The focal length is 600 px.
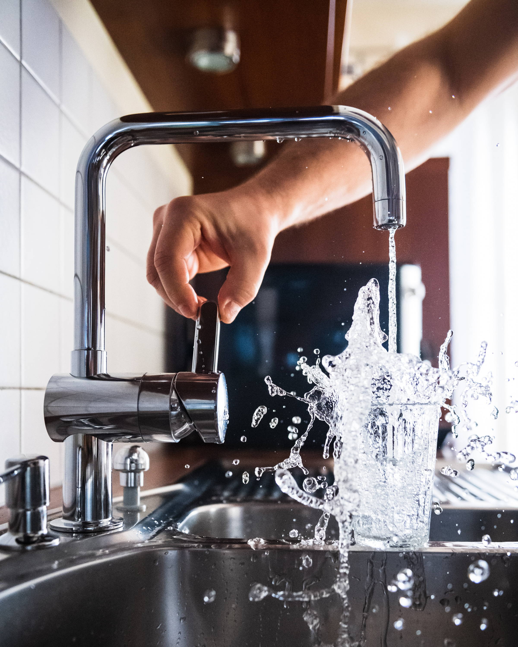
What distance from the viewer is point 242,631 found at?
52 cm

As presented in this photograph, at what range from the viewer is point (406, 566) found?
0.53 metres

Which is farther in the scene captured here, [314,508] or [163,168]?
[163,168]

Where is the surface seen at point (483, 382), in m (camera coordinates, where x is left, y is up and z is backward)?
(-0.41, -0.11, -1.11)

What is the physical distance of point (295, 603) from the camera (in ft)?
1.71

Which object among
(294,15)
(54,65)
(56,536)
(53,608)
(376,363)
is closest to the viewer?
(53,608)

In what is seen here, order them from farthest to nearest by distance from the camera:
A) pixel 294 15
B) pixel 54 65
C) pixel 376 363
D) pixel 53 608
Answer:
1. pixel 294 15
2. pixel 54 65
3. pixel 376 363
4. pixel 53 608

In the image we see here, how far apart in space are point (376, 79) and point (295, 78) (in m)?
0.14

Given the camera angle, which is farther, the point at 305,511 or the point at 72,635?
the point at 305,511

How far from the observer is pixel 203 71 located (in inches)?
40.0

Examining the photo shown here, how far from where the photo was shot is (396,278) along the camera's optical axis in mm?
1063

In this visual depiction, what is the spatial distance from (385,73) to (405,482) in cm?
72

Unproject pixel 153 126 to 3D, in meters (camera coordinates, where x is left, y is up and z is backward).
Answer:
(0.10, 0.18, -0.55)

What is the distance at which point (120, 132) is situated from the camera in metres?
0.55

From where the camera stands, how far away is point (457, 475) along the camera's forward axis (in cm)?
103

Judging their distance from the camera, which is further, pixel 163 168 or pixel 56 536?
pixel 163 168

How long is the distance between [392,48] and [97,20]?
50 centimetres

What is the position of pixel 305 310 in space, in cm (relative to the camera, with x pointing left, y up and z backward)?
(-8, 2, -109)

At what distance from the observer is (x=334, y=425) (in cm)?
74

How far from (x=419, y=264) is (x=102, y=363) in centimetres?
70

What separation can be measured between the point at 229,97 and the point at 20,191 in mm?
534

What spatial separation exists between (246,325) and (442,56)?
554mm

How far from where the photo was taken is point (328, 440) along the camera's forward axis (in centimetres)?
100
